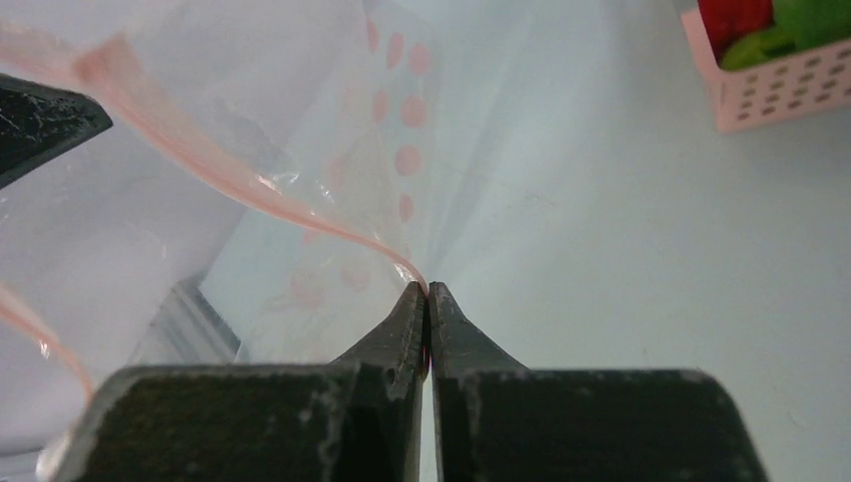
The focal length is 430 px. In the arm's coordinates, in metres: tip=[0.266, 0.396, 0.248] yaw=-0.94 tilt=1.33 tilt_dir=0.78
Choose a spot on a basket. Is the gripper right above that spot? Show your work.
Basket: at (796, 85)
Going straight down, the gripper lands at: (583, 366)
Error right in the image ≈ 0.170 m
Error up in the image ≈ 0.161 m
Image right, in the arm's axes = (cos(yaw), sin(yaw)) = (cos(-0.94), sin(-0.94)) = (0.590, -0.808)
Image up, in the arm's axes = (-sin(yaw), cos(yaw)) = (0.808, 0.590)
Move = error right * image right + error up * image up = 0.170 * (0.590, -0.808) + 0.161 * (0.808, 0.590) = (0.230, -0.042) m
Target = tip + move = (0.266, 0.396) + (0.230, -0.042) = (0.496, 0.354) m
Distance to move = sqrt(0.230^2 + (-0.042)^2) = 0.234 m
Lined up (within 0.02 m)? 0.234 >= 0.02, so no
